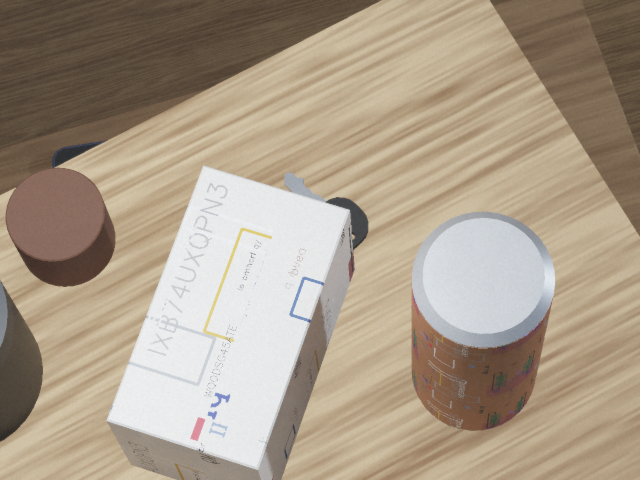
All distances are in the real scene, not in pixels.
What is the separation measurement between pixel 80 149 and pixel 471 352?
0.725 meters

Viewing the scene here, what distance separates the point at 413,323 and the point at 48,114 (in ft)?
4.626

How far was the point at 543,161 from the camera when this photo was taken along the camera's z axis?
92.4 centimetres

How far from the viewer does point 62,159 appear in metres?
1.450

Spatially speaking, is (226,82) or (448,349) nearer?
(448,349)

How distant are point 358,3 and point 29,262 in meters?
1.337

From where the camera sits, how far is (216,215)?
83.9cm

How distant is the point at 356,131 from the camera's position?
36.71 inches

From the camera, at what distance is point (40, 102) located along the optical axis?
217.3 centimetres

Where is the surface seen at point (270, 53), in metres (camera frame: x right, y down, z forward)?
(-0.052, -0.195, 2.181)

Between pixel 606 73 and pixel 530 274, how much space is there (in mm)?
720

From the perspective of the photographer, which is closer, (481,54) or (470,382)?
(470,382)

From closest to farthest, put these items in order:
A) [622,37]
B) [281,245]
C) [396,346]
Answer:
[281,245]
[396,346]
[622,37]

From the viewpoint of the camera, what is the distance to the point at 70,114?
85.33 inches

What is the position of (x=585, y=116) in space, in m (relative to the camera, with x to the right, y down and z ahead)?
(0.185, -0.086, 1.453)

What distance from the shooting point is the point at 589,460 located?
34.59 inches

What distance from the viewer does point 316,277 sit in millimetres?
829

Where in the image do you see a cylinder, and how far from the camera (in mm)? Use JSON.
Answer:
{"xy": [61, 227], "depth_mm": 885}
